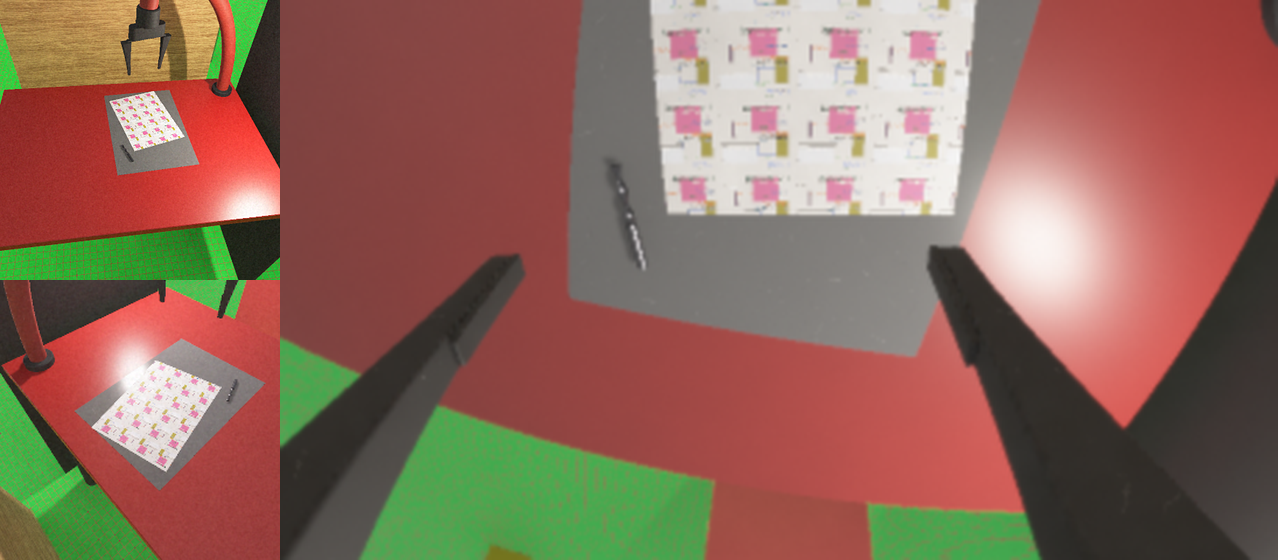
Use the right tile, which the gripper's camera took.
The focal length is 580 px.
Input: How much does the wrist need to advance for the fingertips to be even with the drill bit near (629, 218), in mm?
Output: 252 millimetres.
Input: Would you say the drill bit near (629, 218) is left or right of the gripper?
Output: Left.
